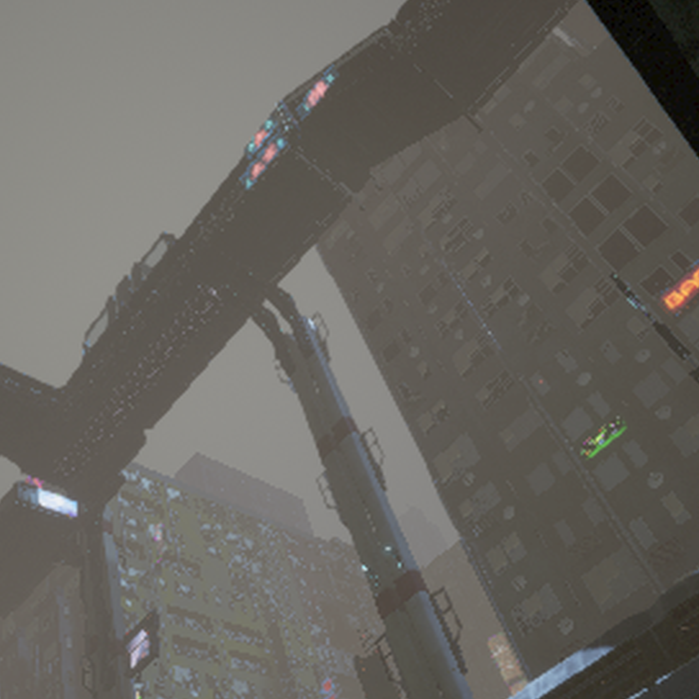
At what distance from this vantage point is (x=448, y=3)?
3560cm

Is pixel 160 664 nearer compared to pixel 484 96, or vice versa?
pixel 484 96

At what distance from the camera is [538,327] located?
3900cm

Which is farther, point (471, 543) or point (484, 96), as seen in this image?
point (484, 96)

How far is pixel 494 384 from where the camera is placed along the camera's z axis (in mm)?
41996

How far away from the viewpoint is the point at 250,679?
6512 centimetres

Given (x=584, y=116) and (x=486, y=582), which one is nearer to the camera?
(x=486, y=582)

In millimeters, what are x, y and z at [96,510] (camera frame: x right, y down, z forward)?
(-15241, 9781, 47900)

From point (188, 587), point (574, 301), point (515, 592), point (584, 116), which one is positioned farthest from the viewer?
point (188, 587)

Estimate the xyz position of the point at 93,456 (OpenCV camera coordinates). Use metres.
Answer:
(-15.11, 6.46, 47.54)

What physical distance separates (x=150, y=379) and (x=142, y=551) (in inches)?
1150

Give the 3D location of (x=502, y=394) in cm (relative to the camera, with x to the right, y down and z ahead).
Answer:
(752, 250, 4131)

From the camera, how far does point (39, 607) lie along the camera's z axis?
61.9 meters

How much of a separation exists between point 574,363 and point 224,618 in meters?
44.3

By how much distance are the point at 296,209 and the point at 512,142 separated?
12.7m

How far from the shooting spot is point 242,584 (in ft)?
245

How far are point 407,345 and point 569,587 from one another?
1685cm

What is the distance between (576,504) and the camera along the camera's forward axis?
35.3 metres

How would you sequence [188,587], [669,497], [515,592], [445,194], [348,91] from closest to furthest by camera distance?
1. [669,497]
2. [515,592]
3. [348,91]
4. [445,194]
5. [188,587]

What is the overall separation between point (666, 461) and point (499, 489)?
744 cm

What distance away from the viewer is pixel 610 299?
39476 millimetres

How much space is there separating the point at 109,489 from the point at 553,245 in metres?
28.2

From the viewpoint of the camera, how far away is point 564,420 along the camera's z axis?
36.1 metres
